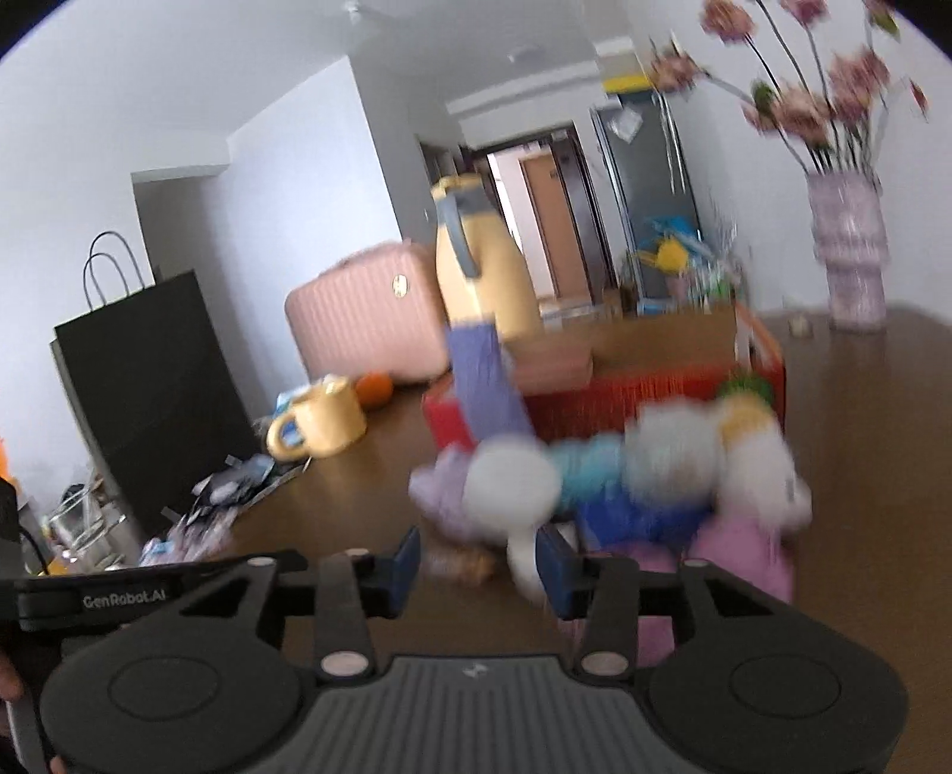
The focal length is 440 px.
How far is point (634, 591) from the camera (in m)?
0.087
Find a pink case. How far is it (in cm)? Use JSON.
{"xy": [375, 312], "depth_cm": 72.8}
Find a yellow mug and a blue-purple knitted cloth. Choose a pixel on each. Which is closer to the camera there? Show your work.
Yellow mug: pixel (328, 417), depth ≈ 57.7 cm
Blue-purple knitted cloth: pixel (491, 404), depth ≈ 31.8 cm
Compare the depths: 31.8 < 57.7
Answer: blue-purple knitted cloth
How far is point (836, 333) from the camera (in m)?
0.475
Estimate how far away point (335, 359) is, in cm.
78.5
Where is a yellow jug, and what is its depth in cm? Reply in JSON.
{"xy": [484, 278], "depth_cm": 60.8}
